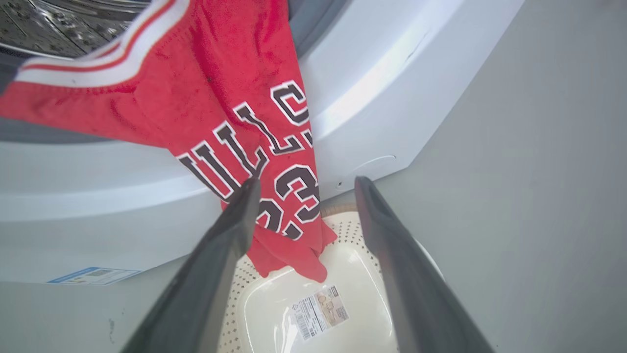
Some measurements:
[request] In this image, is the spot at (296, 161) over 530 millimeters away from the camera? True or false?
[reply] false
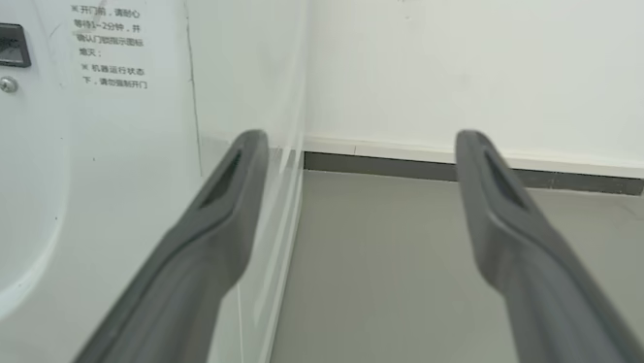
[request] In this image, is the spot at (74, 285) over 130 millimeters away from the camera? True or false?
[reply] true
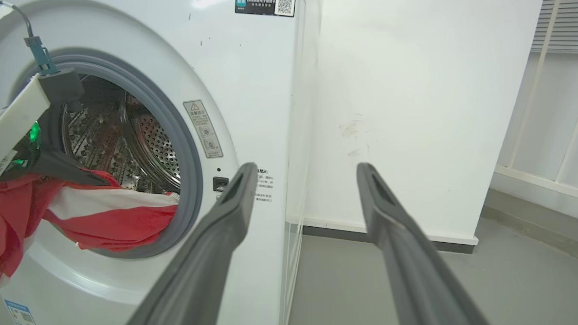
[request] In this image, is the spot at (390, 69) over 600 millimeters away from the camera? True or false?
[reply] true
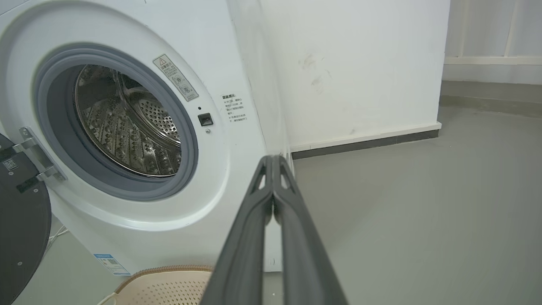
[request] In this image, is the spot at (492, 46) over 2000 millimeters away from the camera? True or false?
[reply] false
